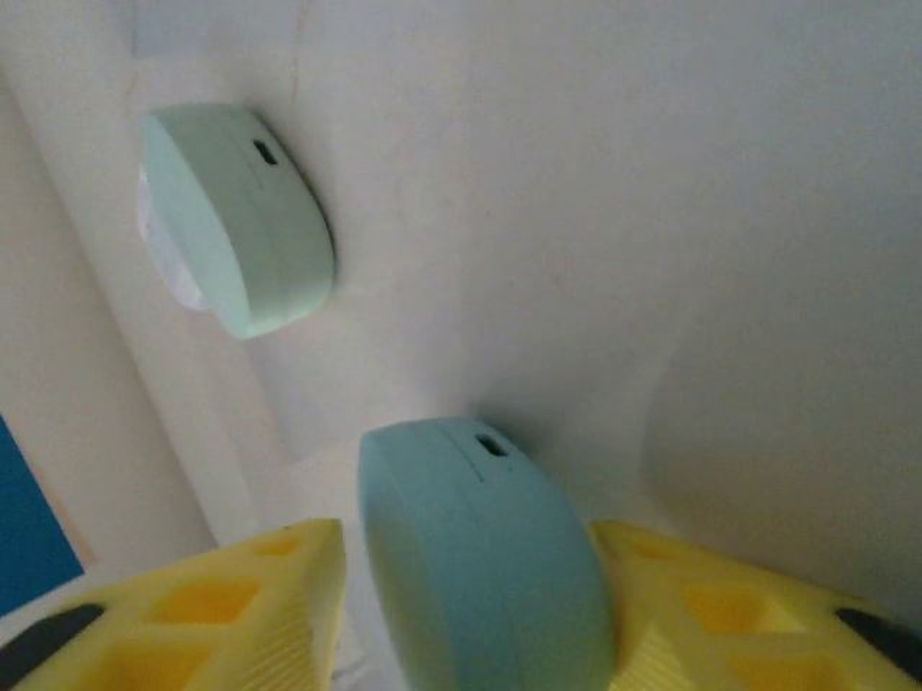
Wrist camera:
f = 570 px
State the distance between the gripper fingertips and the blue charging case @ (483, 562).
roughly 2.6 cm
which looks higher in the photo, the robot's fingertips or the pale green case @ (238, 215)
the pale green case @ (238, 215)
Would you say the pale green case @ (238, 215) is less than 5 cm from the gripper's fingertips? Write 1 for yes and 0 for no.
0
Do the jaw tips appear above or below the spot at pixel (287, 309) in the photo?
below
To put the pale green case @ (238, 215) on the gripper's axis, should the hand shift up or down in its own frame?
up
